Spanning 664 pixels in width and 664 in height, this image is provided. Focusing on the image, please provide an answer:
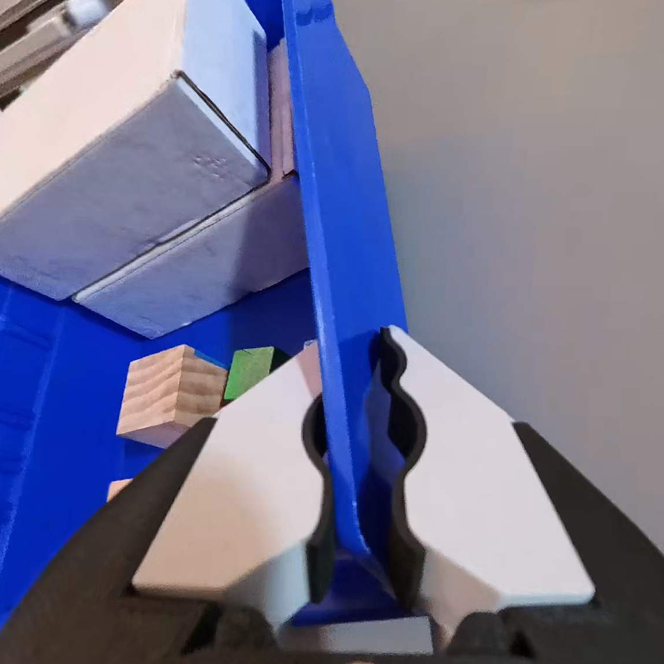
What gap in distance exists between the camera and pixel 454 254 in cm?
25.6

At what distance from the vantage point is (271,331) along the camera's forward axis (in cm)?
25.6

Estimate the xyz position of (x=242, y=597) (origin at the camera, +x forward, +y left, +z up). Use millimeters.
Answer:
(62, 12, -37)

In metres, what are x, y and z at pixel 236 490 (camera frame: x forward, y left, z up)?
(0.078, 0.015, -0.027)

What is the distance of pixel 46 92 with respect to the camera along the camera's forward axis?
256 mm

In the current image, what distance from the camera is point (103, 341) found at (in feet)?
0.947

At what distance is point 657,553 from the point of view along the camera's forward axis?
2.46 inches

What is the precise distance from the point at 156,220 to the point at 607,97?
9.37 inches

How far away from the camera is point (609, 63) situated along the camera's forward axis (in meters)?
0.256

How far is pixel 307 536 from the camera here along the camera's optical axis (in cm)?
6.9

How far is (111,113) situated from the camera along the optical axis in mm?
194

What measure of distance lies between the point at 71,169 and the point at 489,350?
0.641 feet
